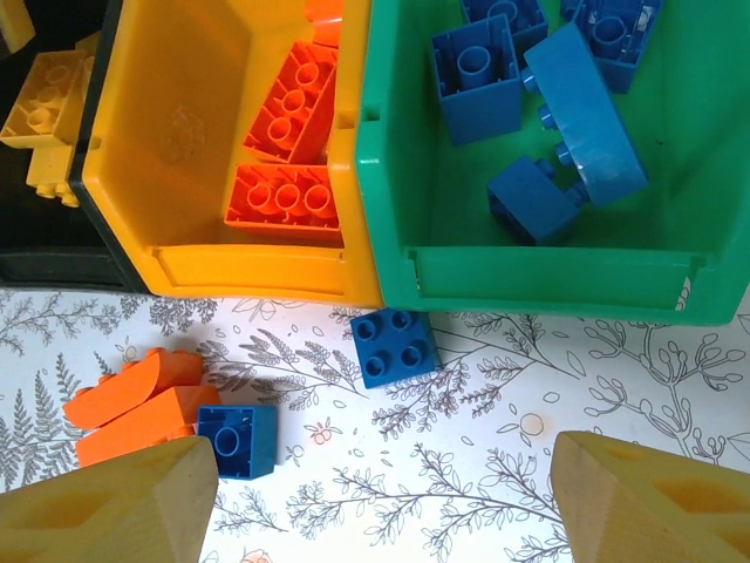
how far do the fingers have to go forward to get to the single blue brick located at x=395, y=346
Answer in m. about 0.095 m
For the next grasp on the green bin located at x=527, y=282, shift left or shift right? right
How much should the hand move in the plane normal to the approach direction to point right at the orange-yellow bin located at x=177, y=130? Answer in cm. 9.9 cm to the left, 4.4 cm up
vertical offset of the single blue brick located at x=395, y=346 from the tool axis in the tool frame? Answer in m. 0.035 m down
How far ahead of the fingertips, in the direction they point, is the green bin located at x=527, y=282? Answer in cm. about 7.8 cm
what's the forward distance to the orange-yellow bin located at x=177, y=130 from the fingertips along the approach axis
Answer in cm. about 16.5 cm
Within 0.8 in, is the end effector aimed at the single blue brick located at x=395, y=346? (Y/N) N
